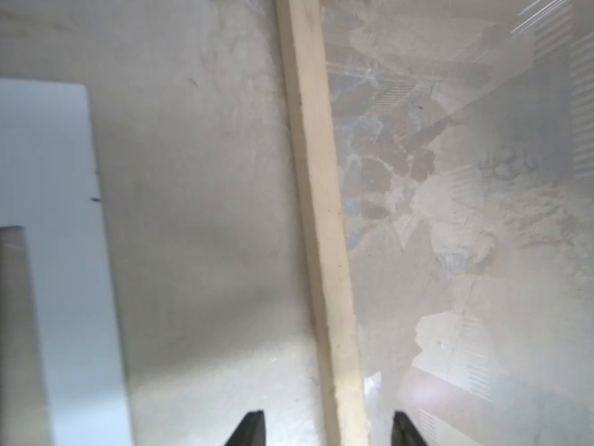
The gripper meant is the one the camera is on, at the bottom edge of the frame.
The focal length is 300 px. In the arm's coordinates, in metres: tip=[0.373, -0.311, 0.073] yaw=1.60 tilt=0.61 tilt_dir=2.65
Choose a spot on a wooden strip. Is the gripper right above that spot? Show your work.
Wooden strip: at (329, 264)
Spot straight below the gripper: (291, 379)
Gap right in the image ≈ 0.019 m
Gap up in the image ≈ 0.051 m
Image right, in the arm's axes = (cos(yaw), sin(yaw)) = (cos(1.60), sin(1.60)) = (-0.029, 1.000)
Image up, in the arm's axes = (-sin(yaw), cos(yaw)) = (-1.000, -0.029)
Move = gap right * image right + gap up * image up = 0.019 * (-0.029, 1.000) + 0.051 * (-1.000, -0.029) = (-0.052, 0.018) m
Goal = tip + move = (0.373, -0.311) + (-0.052, 0.018) = (0.321, -0.293) m
Length of the move = sqrt((-0.052)^2 + 0.018^2) = 0.055 m
Lined up (within 0.02 m)? 0.055 >= 0.02, so no
